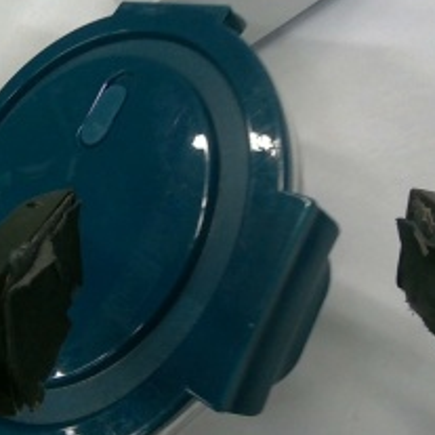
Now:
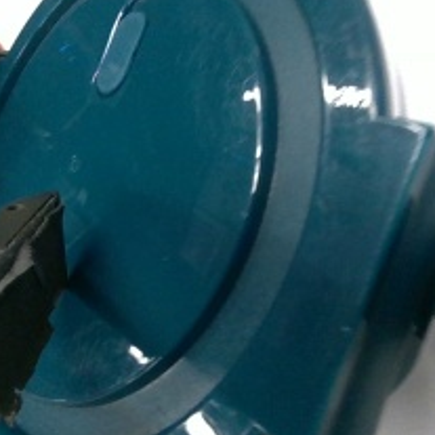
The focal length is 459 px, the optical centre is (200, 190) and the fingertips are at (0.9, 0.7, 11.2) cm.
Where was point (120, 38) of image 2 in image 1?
[104, 104]
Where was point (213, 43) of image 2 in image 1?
[178, 121]
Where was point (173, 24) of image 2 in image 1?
[148, 101]
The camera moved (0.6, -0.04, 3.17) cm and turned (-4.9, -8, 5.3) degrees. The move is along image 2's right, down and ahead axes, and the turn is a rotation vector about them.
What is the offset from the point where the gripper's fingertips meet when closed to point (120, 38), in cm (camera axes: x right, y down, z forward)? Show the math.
Same point in image 1: (104, 104)
Lens distortion: small
Without the rotation = (104, 104) rotated by (4.9, 8, -5.3) degrees = (159, 71)
Shift in x = 159 - 120 = 39 px
Pixels from centre = 159 - 200 = -41 px
Depth = (focal length · move right - pixels from centre · move ahead) / shift = (459 · 0.6 - (-41) · 3.17) / 39 = (275.4 - (-129.97)) / 39 = 405.37 / 39 = 10.4 cm
Right of the camera = (x - centre x) · depth / focal length = (120 - 200) · 10.4 / 459 = -1.8 cm
Down from the camera = (y - centre y) · depth / focal length = (38 - 190) · 10.4 / 459 = -3.4 cm
Offset = (right, down, depth) - fingertips = (-1.8, -3.4, 10.4) - (0.9, 0.7, 11.2) = (-2.7, -4.1, -0.8) cm
Between the fingers? no
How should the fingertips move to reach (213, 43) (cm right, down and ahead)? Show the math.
Same point in image 1: (178, 121)
Lens distortion: small
Without the rotation = (178, 121) rotated by (4.9, 8, -5.3) degrees = (234, 79)
Shift in y = 79 - 43 = 36 px
Pixels from centre = 79 - 190 = -111 px
Depth = (focal length · move down - pixels from centre · move ahead) / shift = (459 · (-0.04) - (-111) · 3.17) / 36 = (-18.36 - (-351.87)) / 36 = 333.51 / 36 = 9.3 cm
Right of the camera = (x - centre x) · depth / focal length = (213 - 200) · 9.3 / 459 = 0.3 cm
Down from the camera = (y - centre y) · depth / focal length = (43 - 190) · 9.3 / 459 = -3.0 cm
Offset = (right, down, depth) - fingertips = (0.3, -3.0, 9.3) - (0.9, 0.7, 11.2) = (-0.6, -3.7, -1.9) cm
Between the fingers? no
